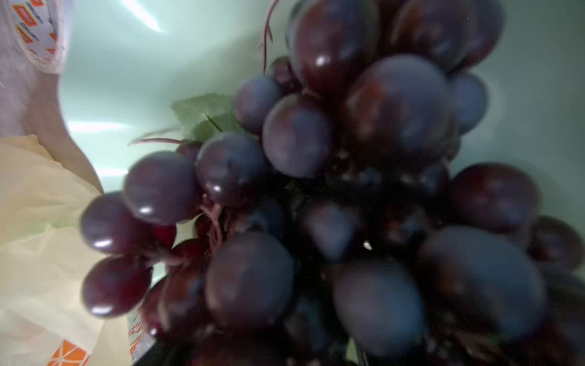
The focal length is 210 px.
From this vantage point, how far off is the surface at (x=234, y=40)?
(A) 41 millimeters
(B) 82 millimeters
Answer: (B) 82 millimeters
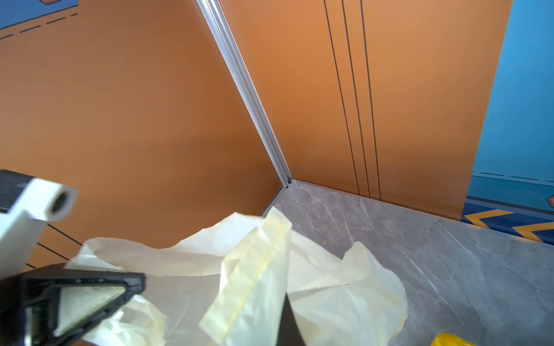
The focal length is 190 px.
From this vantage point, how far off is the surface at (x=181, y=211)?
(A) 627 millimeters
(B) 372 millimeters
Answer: (A) 627 millimeters
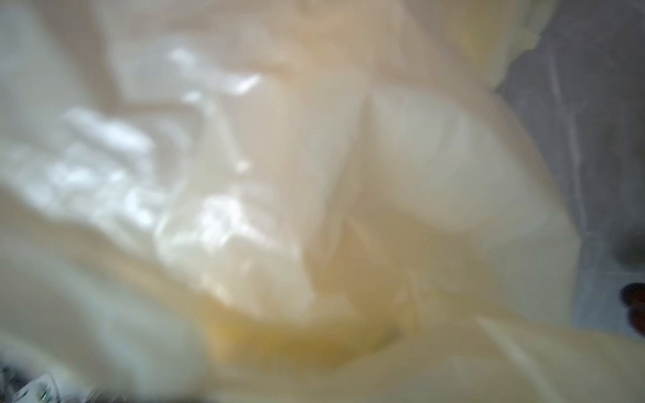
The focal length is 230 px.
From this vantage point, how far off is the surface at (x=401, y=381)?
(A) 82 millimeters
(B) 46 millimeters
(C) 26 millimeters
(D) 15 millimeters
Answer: (A) 82 millimeters
